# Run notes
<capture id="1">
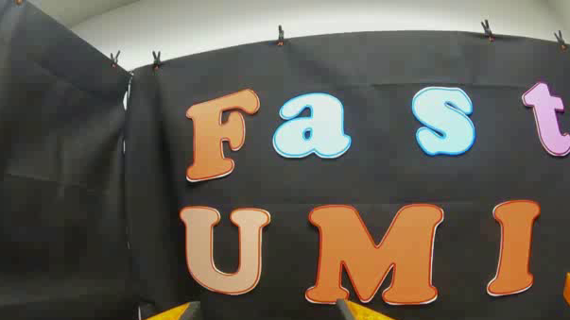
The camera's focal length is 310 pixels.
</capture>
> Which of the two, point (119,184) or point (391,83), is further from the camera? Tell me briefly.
I think point (119,184).
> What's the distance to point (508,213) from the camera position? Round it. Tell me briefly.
Point (508,213) sits about 0.60 metres away.
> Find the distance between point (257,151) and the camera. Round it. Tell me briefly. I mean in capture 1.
Maybe 0.96 metres.
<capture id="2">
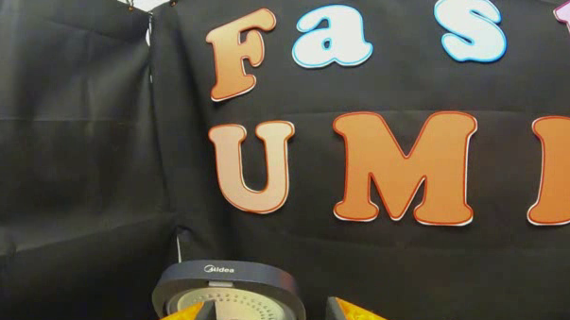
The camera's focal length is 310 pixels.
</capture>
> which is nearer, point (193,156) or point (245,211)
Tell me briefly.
Point (245,211) is the nearer one.
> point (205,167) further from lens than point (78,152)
yes
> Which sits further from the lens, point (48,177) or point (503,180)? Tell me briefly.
The farther one is point (48,177).
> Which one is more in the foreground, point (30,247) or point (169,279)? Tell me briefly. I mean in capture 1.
That would be point (30,247).
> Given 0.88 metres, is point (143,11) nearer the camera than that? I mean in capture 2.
no
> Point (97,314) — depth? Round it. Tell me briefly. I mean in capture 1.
0.73 metres or so.
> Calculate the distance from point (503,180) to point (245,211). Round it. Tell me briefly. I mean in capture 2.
About 0.78 metres.
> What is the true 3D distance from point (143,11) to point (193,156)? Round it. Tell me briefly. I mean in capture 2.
Approximately 0.85 metres.
